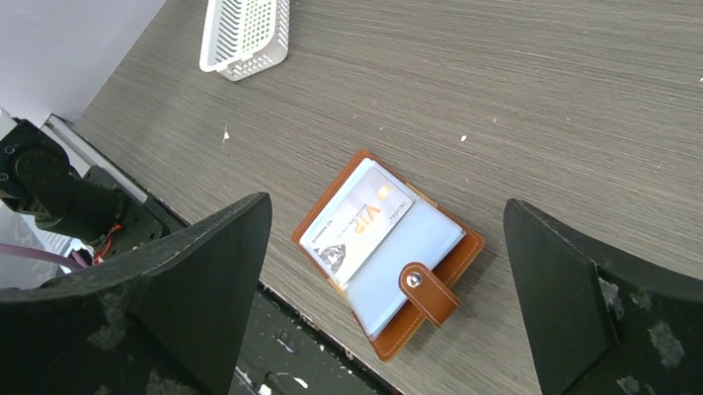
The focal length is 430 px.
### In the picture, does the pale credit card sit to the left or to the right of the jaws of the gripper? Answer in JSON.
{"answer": "left"}

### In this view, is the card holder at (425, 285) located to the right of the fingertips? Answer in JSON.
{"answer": true}

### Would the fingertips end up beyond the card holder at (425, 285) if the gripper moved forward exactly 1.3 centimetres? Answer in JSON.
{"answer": false}

